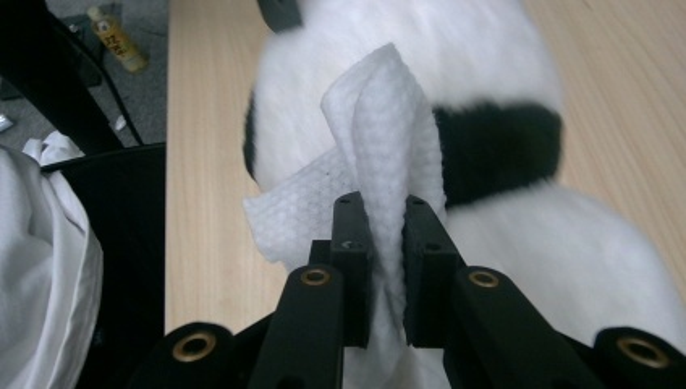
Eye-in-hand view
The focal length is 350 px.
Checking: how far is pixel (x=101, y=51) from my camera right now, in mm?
about 1140mm
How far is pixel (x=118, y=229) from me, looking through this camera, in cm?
about 32.7cm
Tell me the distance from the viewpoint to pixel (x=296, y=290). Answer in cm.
about 6.5cm
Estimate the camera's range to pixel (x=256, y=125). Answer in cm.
about 24.5cm
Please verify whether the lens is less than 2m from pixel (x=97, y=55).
yep
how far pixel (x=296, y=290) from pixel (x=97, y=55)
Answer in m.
about 1.415m
